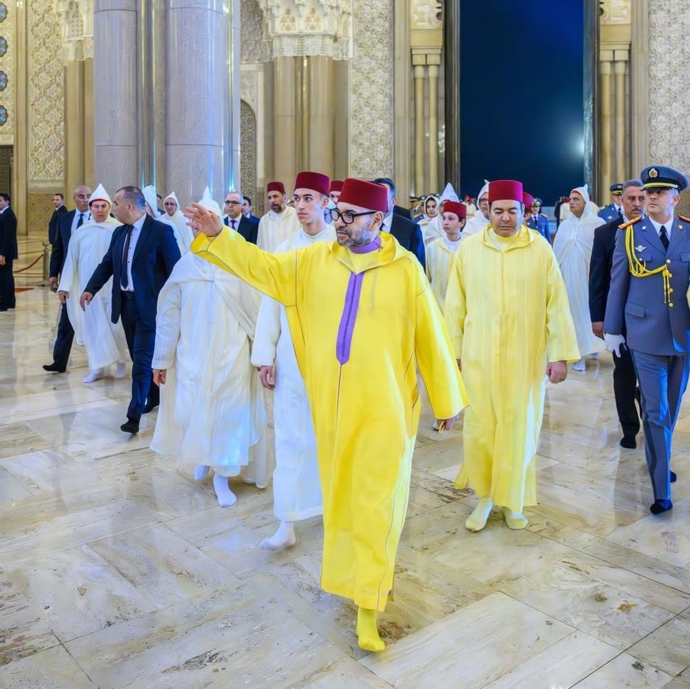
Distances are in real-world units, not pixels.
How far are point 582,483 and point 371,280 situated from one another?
7.02 ft

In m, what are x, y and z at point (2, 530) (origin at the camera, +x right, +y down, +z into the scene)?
(-1.52, 0.82, 3.48)

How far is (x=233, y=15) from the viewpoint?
7.13 metres

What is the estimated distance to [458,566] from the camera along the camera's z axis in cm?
315

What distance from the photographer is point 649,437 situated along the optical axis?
3748 mm

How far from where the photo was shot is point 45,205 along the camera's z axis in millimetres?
16984

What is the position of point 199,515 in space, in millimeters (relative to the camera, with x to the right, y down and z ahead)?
(-687, 804, 3691)

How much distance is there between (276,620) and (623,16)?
45.9ft

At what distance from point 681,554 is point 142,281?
351 cm

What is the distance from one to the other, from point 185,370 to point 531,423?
5.64 ft

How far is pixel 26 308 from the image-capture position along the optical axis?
1050 cm

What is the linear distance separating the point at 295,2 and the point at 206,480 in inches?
418

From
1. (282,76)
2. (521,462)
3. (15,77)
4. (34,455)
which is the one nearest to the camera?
(521,462)

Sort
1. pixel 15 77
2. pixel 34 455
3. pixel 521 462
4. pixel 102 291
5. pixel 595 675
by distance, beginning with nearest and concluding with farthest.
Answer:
pixel 595 675
pixel 521 462
pixel 34 455
pixel 102 291
pixel 15 77

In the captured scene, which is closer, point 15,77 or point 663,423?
point 663,423

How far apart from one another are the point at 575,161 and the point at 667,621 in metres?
12.4

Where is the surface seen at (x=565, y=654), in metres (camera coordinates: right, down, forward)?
(0.70, 0.98, 2.49)

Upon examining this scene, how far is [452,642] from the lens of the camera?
2.57 metres

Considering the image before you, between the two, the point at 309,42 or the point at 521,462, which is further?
the point at 309,42

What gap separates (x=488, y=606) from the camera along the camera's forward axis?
111 inches

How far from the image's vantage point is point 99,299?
6.69 metres

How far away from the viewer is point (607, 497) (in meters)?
3.93
